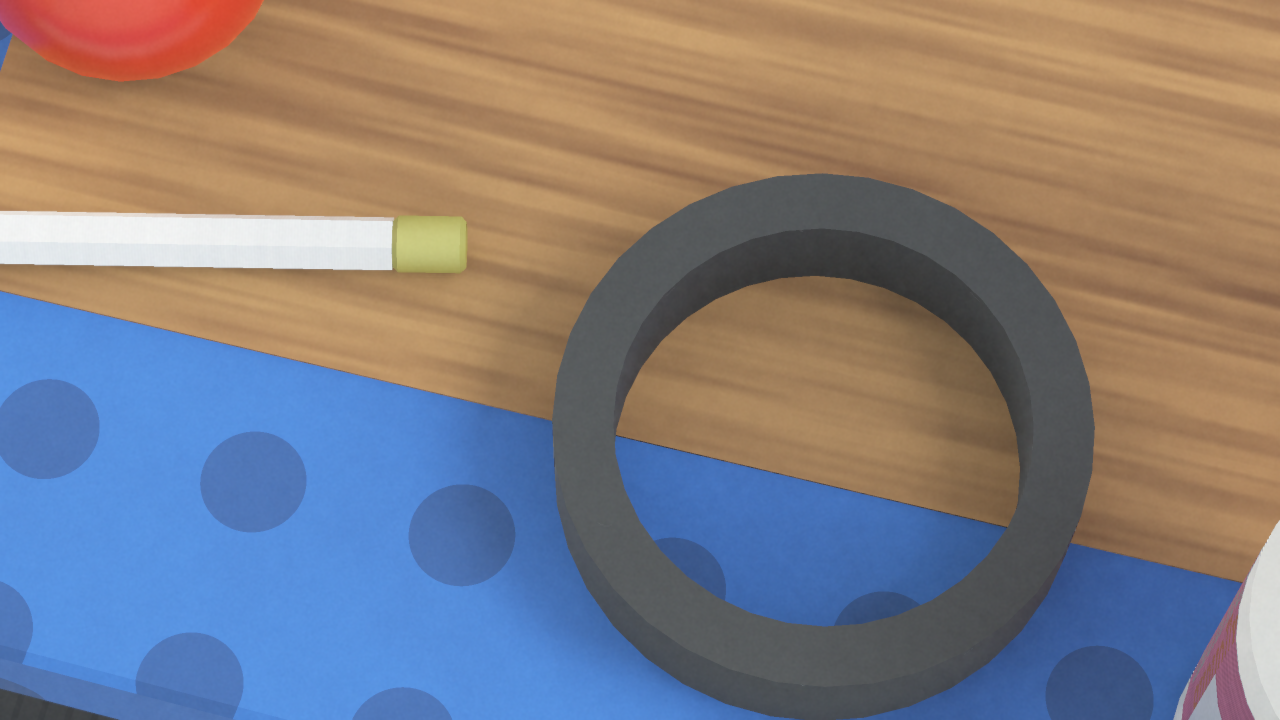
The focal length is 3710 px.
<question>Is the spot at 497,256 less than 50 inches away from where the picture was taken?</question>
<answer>Yes</answer>
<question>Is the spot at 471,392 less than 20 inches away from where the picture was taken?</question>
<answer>No</answer>
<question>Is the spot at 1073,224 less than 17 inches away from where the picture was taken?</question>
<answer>No</answer>
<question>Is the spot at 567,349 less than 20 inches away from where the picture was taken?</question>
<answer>No</answer>
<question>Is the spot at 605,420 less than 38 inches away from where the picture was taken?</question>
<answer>Yes</answer>
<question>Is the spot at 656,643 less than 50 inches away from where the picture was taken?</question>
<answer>Yes</answer>
